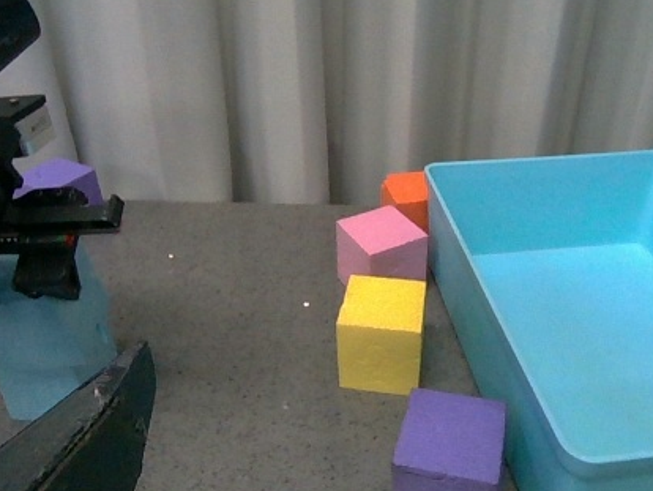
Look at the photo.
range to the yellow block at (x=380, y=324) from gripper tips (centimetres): 33
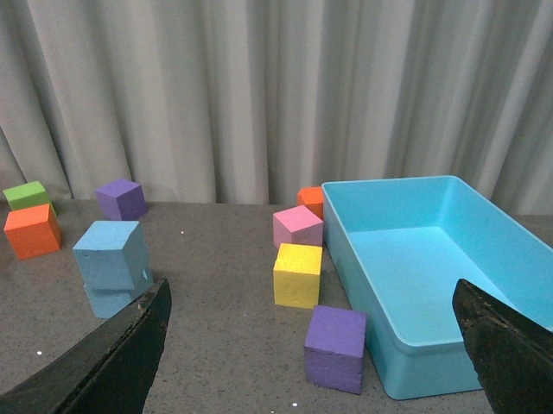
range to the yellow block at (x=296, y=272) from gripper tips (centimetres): 33
